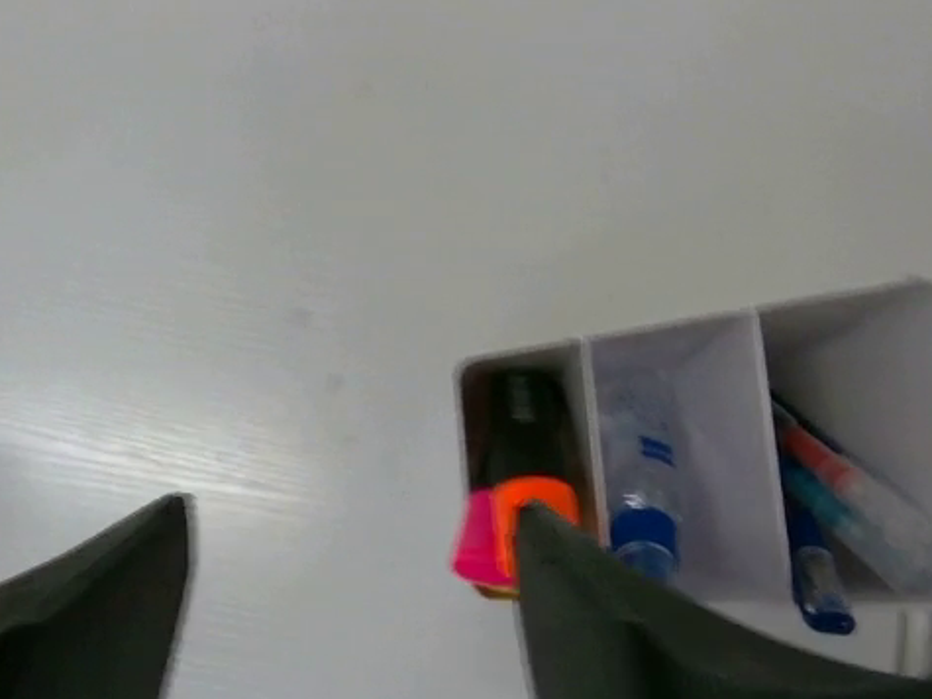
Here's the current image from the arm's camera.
Where along the depth axis is the white container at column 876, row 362, counting from the camera, in millimeters?
Answer:
254 millimeters
How far do I shift left or right to line up with the white container, in millimeters?
Answer:
Right by 170 millimeters
